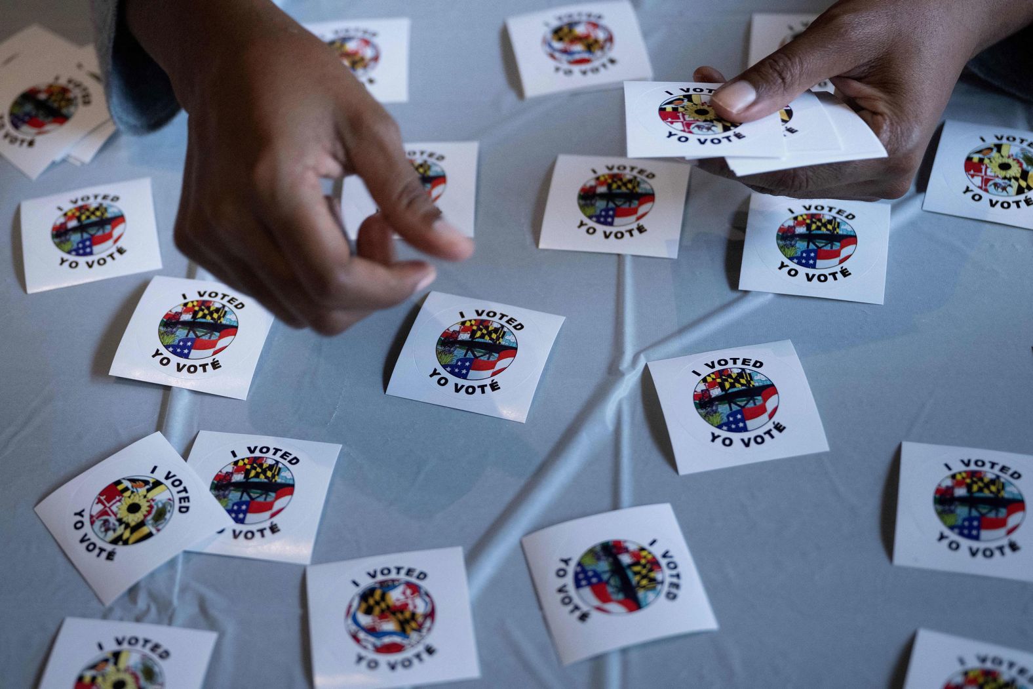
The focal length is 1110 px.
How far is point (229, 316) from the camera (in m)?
0.487
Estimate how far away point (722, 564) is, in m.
0.412
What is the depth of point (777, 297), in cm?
48.0
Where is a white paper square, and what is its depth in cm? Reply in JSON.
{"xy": [119, 507], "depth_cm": 43.5}
